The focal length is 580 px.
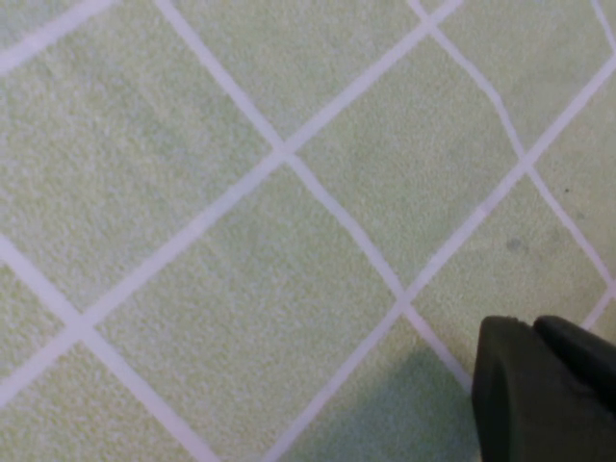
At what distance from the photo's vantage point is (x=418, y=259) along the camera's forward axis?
12.0cm

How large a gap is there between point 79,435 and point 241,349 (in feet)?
0.093

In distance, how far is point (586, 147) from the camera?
145 mm

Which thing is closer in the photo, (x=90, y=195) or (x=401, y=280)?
(x=90, y=195)

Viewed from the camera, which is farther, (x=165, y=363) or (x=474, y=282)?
(x=474, y=282)

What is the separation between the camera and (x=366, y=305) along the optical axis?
0.373 ft

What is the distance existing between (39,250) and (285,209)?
0.042 metres

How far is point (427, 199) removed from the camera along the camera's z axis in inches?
4.82

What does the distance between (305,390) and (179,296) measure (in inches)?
1.14

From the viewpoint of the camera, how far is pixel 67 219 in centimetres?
9.4

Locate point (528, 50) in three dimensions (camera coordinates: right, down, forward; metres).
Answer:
(0.053, -0.045, 0.139)

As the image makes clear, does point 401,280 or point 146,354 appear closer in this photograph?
point 146,354

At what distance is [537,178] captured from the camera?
0.137m

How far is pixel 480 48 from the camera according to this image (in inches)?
5.23

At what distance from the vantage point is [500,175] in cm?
13.2

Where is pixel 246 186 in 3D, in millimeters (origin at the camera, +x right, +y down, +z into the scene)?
(-10, -10, 106)

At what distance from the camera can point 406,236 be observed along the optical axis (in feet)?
0.392

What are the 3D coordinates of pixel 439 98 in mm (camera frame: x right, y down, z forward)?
(29, -31, 127)

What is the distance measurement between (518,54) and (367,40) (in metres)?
0.041

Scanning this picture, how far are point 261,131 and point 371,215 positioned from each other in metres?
0.027

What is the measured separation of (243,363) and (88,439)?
0.027 metres
